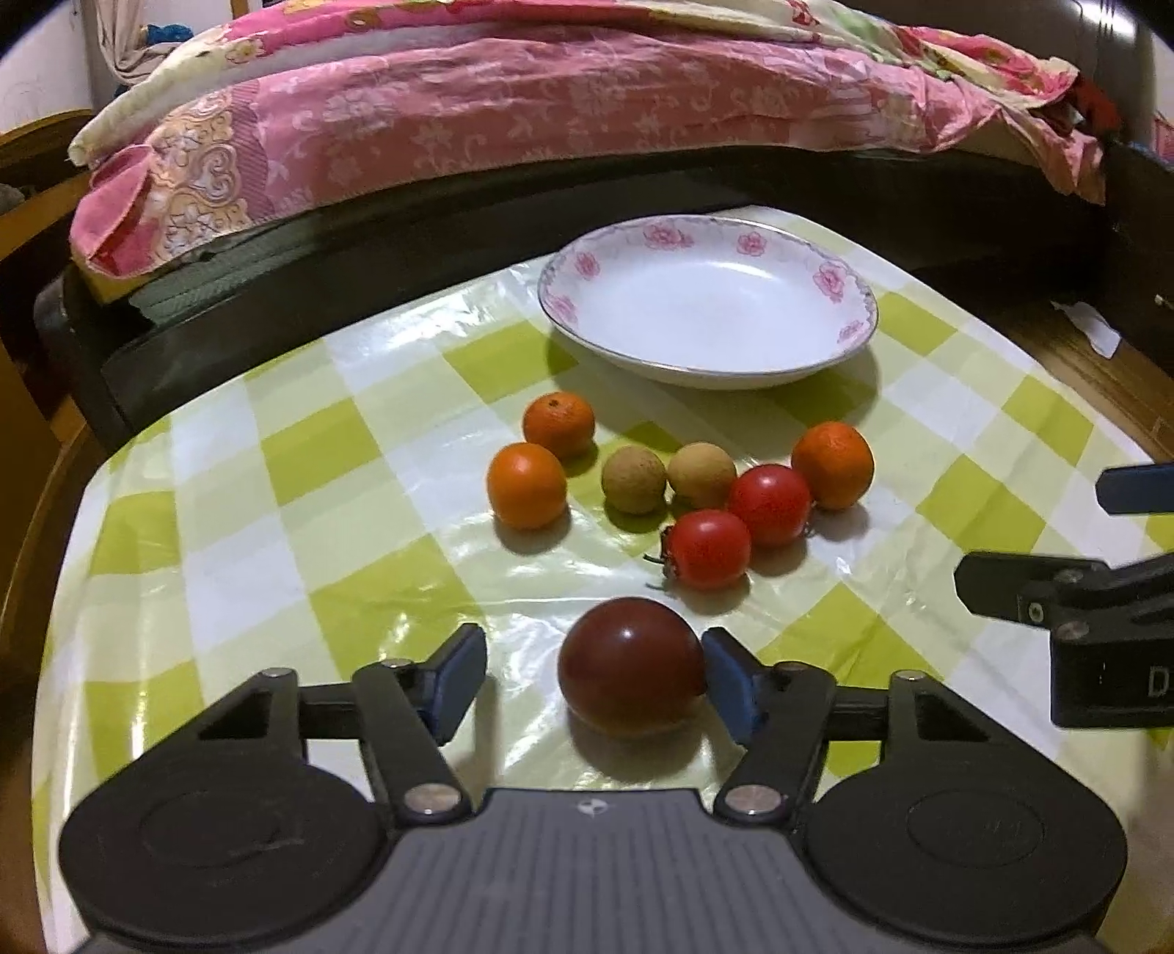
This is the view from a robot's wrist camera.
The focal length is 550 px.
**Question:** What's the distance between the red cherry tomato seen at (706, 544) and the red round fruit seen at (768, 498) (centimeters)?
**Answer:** Roughly 3.1 cm.

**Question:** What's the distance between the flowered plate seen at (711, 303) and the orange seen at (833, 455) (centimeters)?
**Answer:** Roughly 15.1 cm.

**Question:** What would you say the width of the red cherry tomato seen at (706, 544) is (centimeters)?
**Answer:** 3.1 cm or so.

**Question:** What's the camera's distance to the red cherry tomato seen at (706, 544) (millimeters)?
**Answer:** Estimated at 177 mm.

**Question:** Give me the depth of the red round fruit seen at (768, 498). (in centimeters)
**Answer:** 18.6 cm.

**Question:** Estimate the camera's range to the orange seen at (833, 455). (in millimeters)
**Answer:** It's roughly 191 mm from the lens.

